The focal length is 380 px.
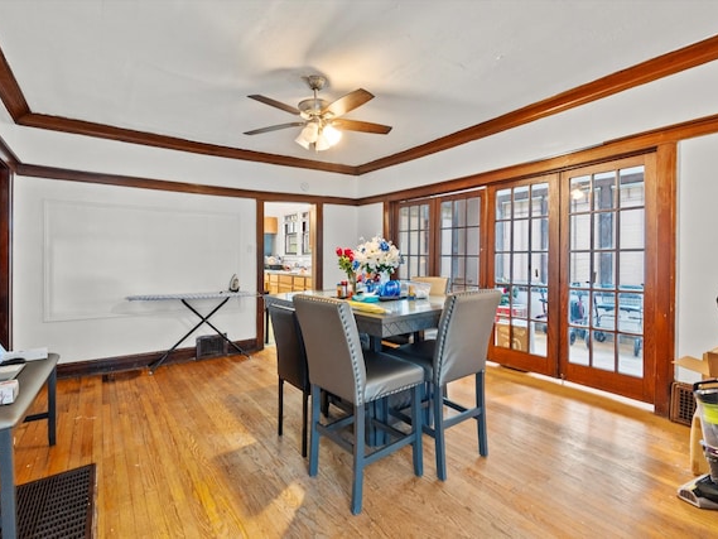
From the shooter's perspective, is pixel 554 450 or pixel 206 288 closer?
pixel 554 450

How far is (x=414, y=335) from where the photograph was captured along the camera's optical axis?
3.03m

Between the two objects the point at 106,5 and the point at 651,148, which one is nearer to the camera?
the point at 106,5

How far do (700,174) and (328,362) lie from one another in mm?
2766

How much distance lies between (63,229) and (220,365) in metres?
2.06

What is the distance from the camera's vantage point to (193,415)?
284 centimetres

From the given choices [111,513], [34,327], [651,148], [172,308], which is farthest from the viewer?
[172,308]

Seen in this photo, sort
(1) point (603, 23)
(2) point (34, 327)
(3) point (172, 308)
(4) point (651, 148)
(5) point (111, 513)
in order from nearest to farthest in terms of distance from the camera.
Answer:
(5) point (111, 513), (1) point (603, 23), (4) point (651, 148), (2) point (34, 327), (3) point (172, 308)

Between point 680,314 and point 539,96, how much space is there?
6.43 feet

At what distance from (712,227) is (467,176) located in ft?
6.82

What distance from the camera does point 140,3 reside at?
196cm

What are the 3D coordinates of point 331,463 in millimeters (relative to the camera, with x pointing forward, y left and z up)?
(2197, 162, -1124)

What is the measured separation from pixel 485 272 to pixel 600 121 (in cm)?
166

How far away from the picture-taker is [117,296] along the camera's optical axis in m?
3.95

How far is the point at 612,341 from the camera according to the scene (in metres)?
3.16

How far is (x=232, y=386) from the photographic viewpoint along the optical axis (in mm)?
3473

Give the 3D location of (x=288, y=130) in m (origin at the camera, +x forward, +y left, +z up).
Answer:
(4.01, 0.75, 1.47)

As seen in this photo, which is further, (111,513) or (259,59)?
(259,59)

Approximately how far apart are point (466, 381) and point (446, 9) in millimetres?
2956

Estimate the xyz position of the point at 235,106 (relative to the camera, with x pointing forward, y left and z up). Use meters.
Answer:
(3.31, 1.09, 1.43)

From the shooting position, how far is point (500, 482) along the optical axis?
2025mm

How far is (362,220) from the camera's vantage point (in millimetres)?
5667

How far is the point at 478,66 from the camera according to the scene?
2661 mm
